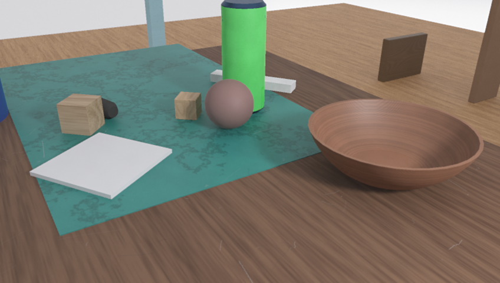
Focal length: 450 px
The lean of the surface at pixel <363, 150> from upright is 85 degrees.
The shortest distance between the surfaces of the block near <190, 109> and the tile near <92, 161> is 8 cm.
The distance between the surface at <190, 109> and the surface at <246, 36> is 11 cm.
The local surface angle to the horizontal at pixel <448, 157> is 43 degrees.
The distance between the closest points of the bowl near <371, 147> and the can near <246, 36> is 11 cm.
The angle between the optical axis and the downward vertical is 64 degrees.
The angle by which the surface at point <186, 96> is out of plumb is 89 degrees.
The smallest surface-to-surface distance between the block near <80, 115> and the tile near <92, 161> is 1 cm.
